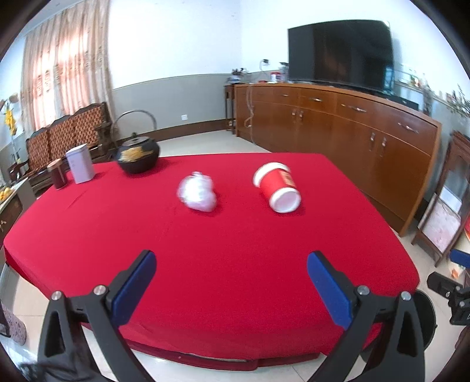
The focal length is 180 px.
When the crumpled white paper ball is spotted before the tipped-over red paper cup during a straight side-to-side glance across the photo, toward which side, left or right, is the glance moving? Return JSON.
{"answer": "right"}
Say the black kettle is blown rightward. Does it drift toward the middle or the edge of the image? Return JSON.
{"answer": "the middle"}
